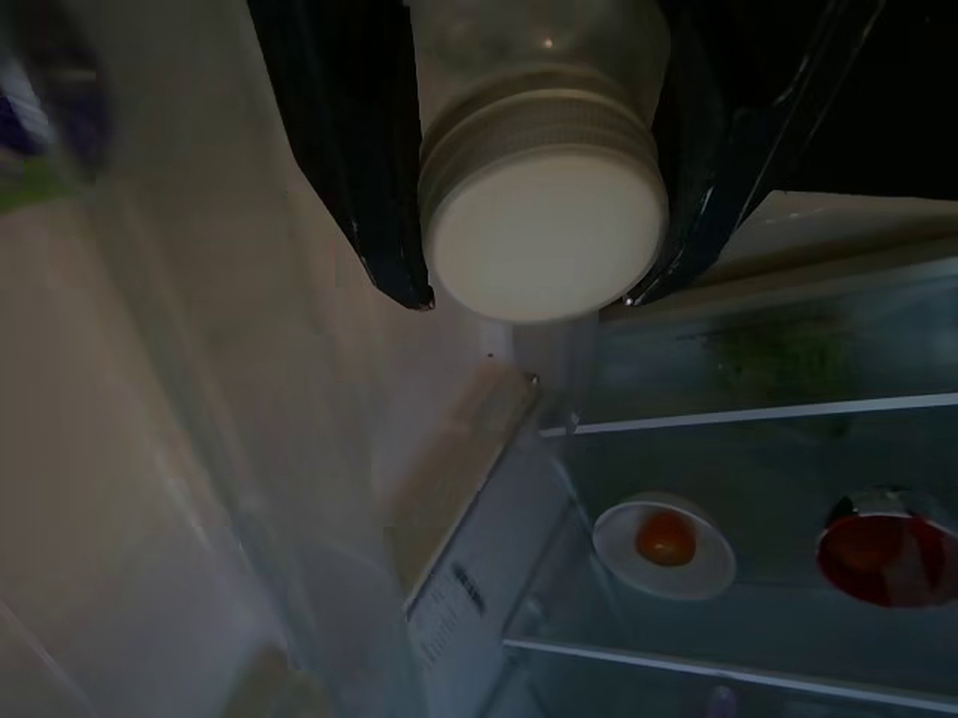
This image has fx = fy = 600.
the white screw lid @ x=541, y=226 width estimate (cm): 3.2
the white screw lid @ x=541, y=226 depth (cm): 8.0
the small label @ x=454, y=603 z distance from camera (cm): 46.0
